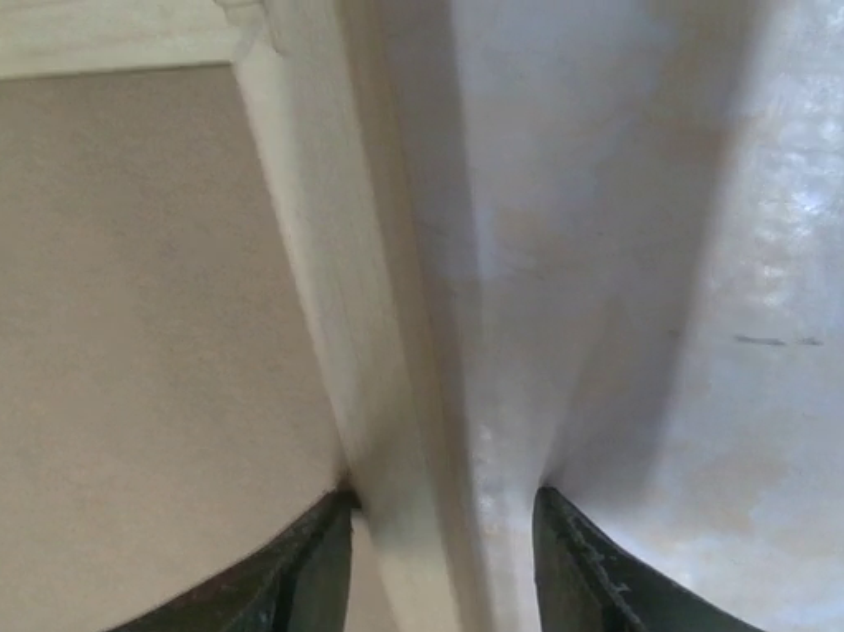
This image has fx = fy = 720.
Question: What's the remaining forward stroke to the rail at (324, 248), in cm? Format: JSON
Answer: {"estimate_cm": 0.9}

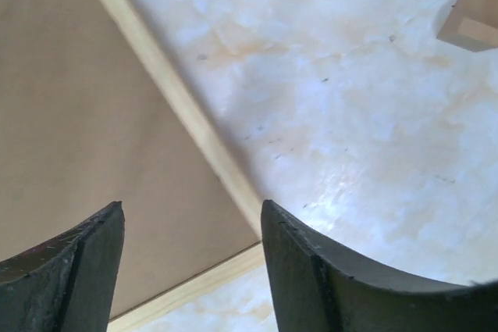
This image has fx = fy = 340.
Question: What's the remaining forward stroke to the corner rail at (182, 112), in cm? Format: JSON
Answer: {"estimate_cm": 10.9}

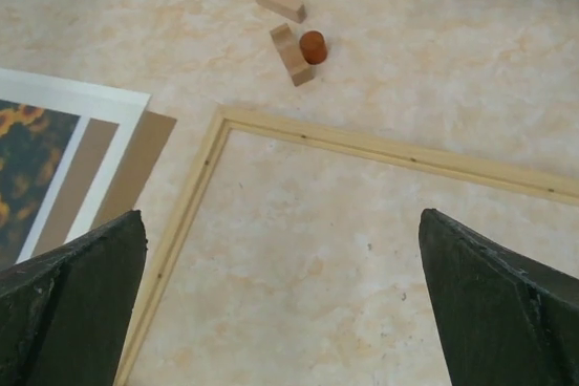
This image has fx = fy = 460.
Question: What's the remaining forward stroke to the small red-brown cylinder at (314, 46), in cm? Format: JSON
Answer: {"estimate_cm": 35.8}

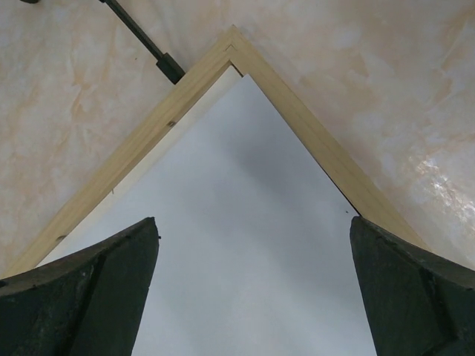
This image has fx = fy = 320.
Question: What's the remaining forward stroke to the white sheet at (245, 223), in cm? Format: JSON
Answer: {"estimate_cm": 3.2}

